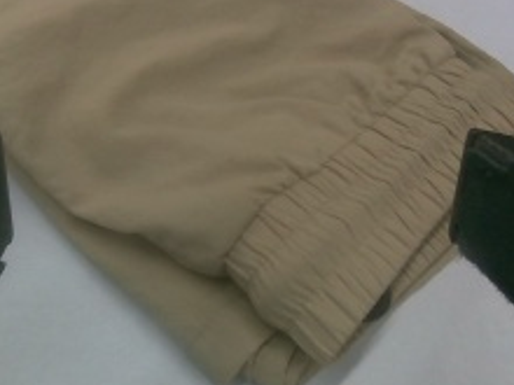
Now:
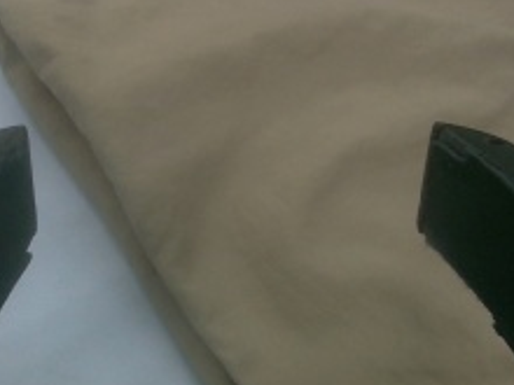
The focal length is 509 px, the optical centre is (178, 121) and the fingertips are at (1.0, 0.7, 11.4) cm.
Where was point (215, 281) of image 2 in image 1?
[54, 157]
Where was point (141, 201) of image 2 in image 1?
out of view
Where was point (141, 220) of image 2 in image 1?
out of view
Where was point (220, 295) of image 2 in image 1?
[57, 163]
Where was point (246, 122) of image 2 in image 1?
[73, 62]
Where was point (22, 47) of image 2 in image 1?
out of view
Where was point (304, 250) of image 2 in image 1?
[111, 129]
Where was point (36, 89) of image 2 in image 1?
out of view
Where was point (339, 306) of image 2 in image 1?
[137, 157]
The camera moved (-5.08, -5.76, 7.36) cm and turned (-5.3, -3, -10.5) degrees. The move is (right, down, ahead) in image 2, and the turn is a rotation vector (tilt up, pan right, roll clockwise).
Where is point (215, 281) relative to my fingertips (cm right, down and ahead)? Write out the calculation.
Same point in image 1: (54, 157)
Lens distortion: small
With the camera's turn undone = (54, 157) rotated by (5.3, 3, 10.5) degrees = (82, 89)
Disparity in y = 89 − 281 = -192 px
Pixels from centre = 89 − 121 = -32 px
Depth = (focal length × move down − pixels from centre × move ahead) / disparity = (509 × (-5.76) − (-32) × 7.36) / (-192) = (-2931.84 − (-235.52)) / (-192) = -2696.32 / (-192) = 14.0 cm
Right of the camera = (x − centre x) × depth / focal length = (215 − 178) × 14.0 / 509 = 1.0 cm
Down from the camera = (y − centre y) × depth / focal length = (281 − 121) × 14.0 / 509 = 4.4 cm
From the fingertips = (right, down, depth) − fingertips = (1.0, 4.4, 14.0) − (1.0, 0.7, 11.4) = (0.0, 3.7, 2.6) cm
Would closing now pinch that exact spot? no
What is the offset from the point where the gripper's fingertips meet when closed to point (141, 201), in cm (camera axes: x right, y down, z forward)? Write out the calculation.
Same point in image 1: out of view, so can't triangulate
Estimated depth ≈ 14.4 cm
Right of the camera = (x − centre x) × depth / focal length = (141 − 178) × 14.4 / 509 = -1.0 cm
Down from the camera = (y − centre y) × depth / focal length = (201 − 121) × 14.4 / 509 = 2.3 cm
From the fingertips = (right, down, depth) − fingertips = (-1.0, 2.3, 14.4) − (1.0, 0.7, 11.4) = (-2.0, 1.6, 3.0) cm
Would closing now pinch that exact spot? no
